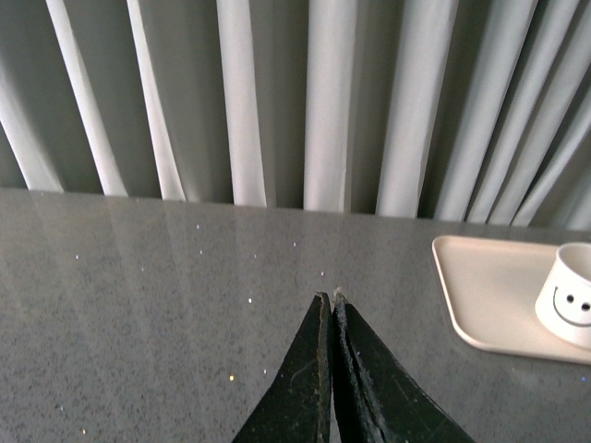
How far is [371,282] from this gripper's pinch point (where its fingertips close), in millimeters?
405

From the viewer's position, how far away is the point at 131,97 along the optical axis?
623mm

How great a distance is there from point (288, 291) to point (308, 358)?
16.03 inches

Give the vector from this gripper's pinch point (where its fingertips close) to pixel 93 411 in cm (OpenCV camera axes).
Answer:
(-19.1, 14.5, 22.9)

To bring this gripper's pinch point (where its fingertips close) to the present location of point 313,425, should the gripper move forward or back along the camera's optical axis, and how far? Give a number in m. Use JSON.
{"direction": "back", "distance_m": 0.044}

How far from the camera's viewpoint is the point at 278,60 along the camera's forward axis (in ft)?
1.809

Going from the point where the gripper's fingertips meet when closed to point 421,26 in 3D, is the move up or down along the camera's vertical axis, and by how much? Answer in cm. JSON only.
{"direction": "up", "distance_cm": 28.9}

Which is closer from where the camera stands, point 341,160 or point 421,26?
point 421,26

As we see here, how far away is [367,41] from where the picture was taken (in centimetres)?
52.0

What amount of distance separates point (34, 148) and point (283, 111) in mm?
463

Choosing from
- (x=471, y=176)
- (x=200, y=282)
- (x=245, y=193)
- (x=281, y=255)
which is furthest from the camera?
(x=245, y=193)

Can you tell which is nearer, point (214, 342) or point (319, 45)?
point (214, 342)

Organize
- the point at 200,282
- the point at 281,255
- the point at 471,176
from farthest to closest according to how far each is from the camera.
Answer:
1. the point at 471,176
2. the point at 281,255
3. the point at 200,282

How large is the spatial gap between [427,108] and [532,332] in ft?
1.080

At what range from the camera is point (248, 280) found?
0.493 m

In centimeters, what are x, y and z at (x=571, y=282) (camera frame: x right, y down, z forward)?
(29.2, 5.9, 38.5)

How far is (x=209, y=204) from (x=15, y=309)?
33.1 centimetres

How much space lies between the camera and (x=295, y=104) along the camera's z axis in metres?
0.602

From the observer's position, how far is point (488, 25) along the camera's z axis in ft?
1.585

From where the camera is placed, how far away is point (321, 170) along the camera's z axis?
0.623m

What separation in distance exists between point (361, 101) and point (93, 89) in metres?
0.422

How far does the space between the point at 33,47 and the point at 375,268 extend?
2.137 feet

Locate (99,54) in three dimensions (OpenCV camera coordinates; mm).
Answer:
(-301, -266, 562)

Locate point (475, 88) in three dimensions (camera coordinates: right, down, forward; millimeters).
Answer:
(260, -201, 527)

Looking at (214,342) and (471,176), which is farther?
(471,176)

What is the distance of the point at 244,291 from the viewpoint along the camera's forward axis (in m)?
0.475

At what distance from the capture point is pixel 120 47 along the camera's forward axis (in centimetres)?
57.5
